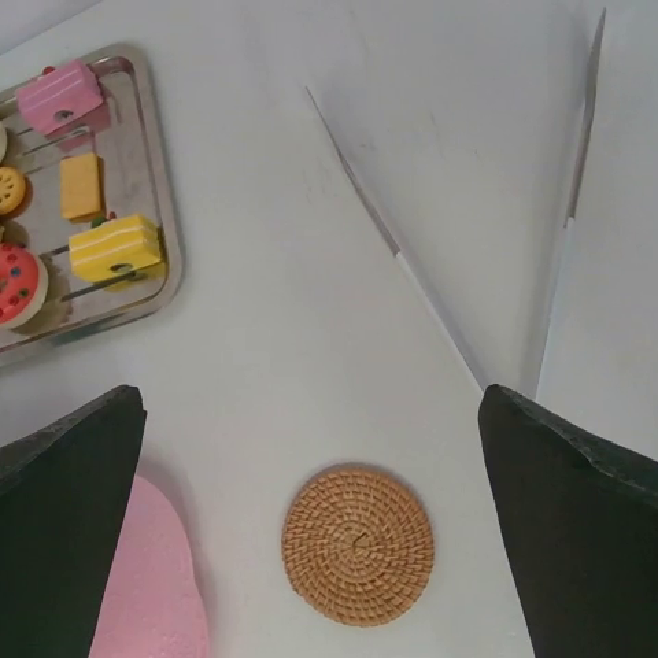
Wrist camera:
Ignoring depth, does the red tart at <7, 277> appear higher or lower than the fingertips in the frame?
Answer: Higher
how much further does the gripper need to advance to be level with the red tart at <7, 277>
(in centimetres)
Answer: 24.9cm
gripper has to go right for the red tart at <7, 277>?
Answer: No
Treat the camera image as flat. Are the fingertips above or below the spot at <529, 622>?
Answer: Above
